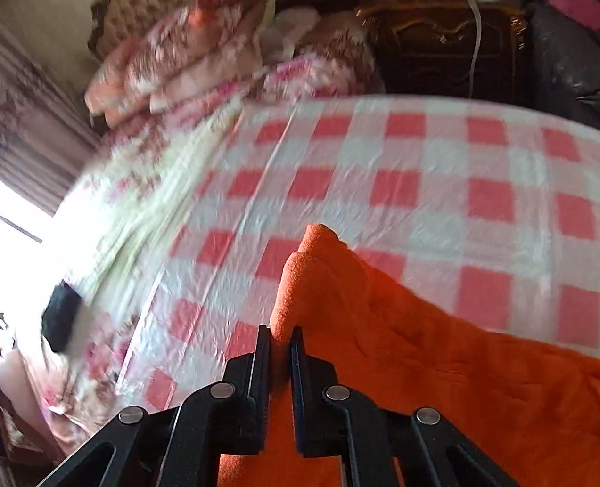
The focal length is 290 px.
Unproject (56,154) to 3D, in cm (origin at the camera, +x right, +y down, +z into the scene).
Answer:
(-219.0, -86.8, 185.4)

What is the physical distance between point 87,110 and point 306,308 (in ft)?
9.794

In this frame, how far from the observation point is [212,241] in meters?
0.400

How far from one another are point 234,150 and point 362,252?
313 mm

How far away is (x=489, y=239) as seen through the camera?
9.68 inches

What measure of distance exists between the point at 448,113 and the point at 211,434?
424mm

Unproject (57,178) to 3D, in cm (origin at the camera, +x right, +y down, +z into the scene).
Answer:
(-219.5, -64.7, 192.0)

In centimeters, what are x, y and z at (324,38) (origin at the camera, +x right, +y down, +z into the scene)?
(10.2, -75.2, 86.7)

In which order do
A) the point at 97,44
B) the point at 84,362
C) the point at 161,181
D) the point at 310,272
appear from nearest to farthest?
the point at 310,272, the point at 84,362, the point at 161,181, the point at 97,44

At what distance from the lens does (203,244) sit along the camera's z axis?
405 millimetres

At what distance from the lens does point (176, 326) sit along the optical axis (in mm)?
358

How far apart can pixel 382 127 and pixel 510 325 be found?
0.290 m

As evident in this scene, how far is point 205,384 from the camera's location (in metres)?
0.298

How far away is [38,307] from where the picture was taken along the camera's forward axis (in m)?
0.948

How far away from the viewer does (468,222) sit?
26.3 cm

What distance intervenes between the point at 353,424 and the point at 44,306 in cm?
146.6

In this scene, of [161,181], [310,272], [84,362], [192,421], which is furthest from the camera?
[161,181]

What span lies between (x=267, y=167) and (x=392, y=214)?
0.205m

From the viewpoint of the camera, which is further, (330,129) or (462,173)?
(330,129)

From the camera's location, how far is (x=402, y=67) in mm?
815

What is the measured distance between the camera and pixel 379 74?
34.00 inches

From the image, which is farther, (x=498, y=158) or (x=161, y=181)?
(x=161, y=181)
